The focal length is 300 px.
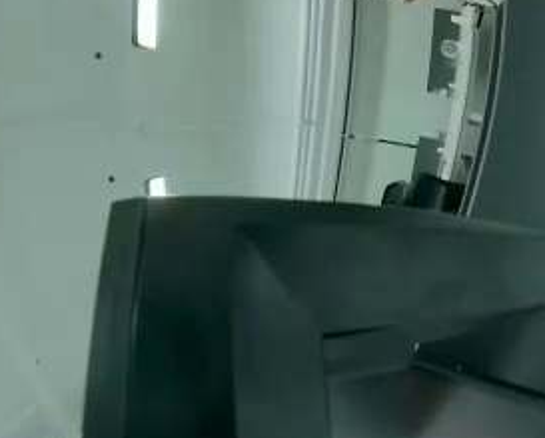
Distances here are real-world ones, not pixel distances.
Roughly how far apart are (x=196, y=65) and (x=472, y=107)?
8.654 ft

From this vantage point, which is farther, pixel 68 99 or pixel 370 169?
pixel 370 169

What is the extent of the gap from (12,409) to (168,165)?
9.448ft

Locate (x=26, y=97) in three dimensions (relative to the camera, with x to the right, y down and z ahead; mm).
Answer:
(-1705, -996, 1801)

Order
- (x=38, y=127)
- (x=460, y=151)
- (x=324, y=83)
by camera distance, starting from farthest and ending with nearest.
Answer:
(x=324, y=83) → (x=460, y=151) → (x=38, y=127)

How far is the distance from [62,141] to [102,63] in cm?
76.3

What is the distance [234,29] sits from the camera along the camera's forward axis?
320.4 cm

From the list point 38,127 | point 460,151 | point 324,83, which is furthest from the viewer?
point 324,83

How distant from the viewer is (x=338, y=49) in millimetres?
3001

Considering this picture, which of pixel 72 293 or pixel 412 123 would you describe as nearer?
pixel 72 293

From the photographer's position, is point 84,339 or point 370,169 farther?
point 370,169

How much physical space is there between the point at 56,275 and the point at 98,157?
1100 millimetres

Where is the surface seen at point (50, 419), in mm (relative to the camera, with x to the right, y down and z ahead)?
(-2209, 1875, 2056)

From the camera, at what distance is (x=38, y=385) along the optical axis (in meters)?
1.97

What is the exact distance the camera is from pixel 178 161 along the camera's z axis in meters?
3.32

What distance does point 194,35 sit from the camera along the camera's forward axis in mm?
3086

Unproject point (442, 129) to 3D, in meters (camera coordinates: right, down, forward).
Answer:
(1.661, -0.939, 2.913)

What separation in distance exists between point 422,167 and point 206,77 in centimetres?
249.2

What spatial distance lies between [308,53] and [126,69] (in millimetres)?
1593

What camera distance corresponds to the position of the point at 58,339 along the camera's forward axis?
7.212 feet

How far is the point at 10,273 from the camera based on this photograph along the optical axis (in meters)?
1.79

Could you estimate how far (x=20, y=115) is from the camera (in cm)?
178.4

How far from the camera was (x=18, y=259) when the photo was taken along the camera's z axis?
6.080 ft
